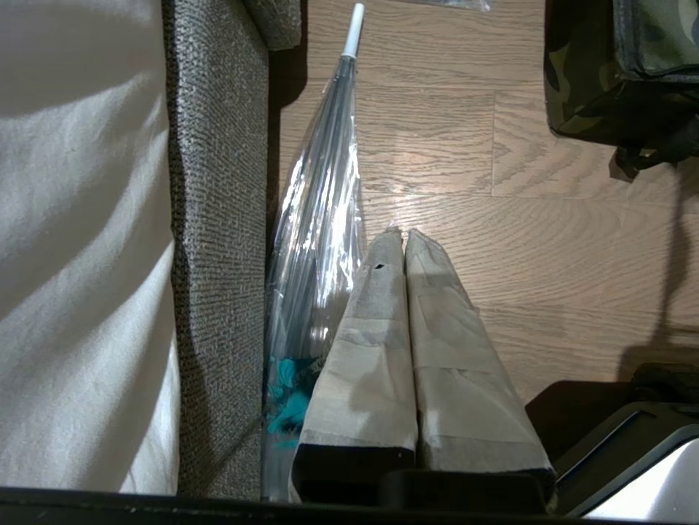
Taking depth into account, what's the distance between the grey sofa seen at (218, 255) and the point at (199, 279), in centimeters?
~3.6cm
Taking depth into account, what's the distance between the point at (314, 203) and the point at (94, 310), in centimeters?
~38.5cm
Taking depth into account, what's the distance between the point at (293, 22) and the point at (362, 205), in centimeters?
~22.9cm
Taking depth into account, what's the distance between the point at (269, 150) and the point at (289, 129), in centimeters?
~3.7cm
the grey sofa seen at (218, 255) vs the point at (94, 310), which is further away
I'd go with the grey sofa seen at (218, 255).
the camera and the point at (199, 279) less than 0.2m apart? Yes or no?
no
